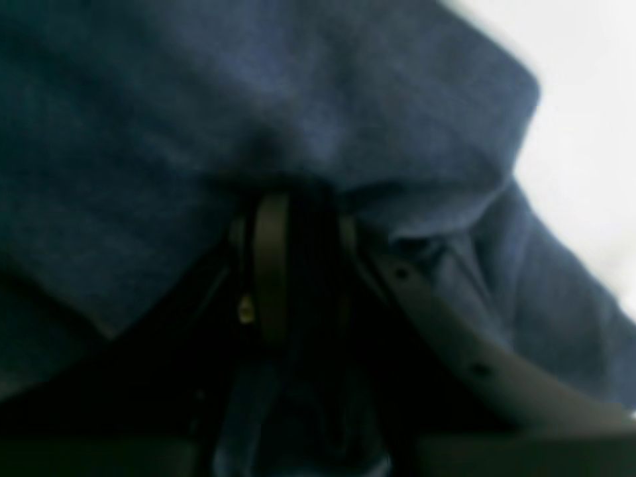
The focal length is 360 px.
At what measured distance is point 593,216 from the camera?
0.120 metres

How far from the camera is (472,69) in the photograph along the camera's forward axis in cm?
10.2

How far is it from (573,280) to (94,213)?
0.490ft

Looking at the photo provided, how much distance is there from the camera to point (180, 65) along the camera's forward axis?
96 mm

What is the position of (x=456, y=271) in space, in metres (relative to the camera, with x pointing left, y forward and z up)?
(-0.041, 0.110, -0.010)

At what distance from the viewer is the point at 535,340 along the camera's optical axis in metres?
0.118

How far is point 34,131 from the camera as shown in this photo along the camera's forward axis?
3.95 inches

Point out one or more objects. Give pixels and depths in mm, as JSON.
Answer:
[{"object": "T-shirt", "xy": [79, 146], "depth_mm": 103}]

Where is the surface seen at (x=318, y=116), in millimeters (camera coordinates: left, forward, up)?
(0, 103, 35)

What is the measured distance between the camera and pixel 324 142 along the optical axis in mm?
104

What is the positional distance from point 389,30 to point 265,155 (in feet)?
0.156

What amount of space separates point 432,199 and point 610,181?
0.060m

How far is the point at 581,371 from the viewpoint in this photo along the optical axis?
0.390ft

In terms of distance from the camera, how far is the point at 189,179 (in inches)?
4.22

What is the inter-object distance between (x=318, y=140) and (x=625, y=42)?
3.68 inches
